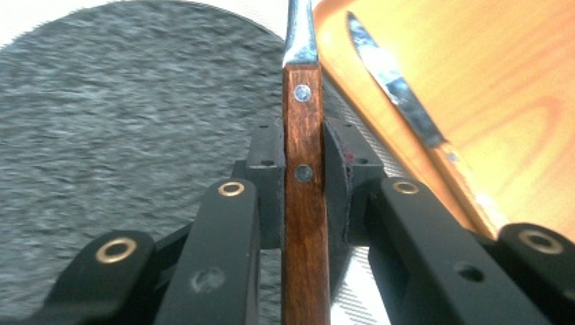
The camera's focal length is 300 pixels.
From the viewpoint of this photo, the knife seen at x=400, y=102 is 18.2 centimetres away.
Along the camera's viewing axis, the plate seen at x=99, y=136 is 17.0 centimetres out.
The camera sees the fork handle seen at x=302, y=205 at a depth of 10.0 centimetres.
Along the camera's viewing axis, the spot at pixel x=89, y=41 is 18.0 centimetres out.
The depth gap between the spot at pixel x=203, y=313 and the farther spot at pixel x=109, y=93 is 12.9 centimetres.
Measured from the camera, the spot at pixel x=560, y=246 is 6.3 centimetres away.
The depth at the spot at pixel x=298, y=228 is 9.8 centimetres.
